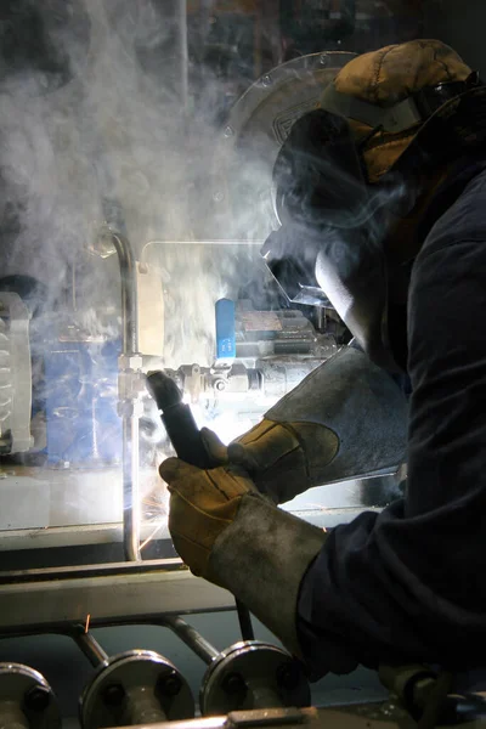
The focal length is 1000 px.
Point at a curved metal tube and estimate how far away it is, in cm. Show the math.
Location: (129, 402)
Edge pixels: (124, 237), (131, 560)
Apparent size = √((131 - 124)² + (560 - 237)²) = 323 px
Physical size ≈ 50.7 cm
Depth = focal length · physical size / apparent size = 1000 · 50.7 / 323 = 157.0 cm
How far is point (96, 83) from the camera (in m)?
1.88
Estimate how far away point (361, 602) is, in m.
1.00
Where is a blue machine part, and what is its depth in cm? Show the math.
Location: (83, 403)
Edge pixels: (80, 342), (84, 467)
Apparent size = √((84 - 80)² + (467 - 342)²) = 125 px
Physical size ≈ 22.3 cm
Depth = focal length · physical size / apparent size = 1000 · 22.3 / 125 = 178.4 cm
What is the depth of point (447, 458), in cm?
98.2
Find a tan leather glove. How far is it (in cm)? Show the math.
Location: (323, 430)
Edge pixels: (216, 462), (401, 394)
Apparent size = √((401 - 216)² + (462 - 394)²) = 197 px
Physical size ≈ 27.9 cm
Depth = focal length · physical size / apparent size = 1000 · 27.9 / 197 = 141.6 cm
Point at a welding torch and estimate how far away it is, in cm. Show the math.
Location: (186, 446)
Edge pixels: (159, 371), (254, 638)
Apparent size = √((254 - 159)² + (638 - 371)²) = 283 px
Physical size ≈ 34.2 cm
Depth = focal length · physical size / apparent size = 1000 · 34.2 / 283 = 120.8 cm
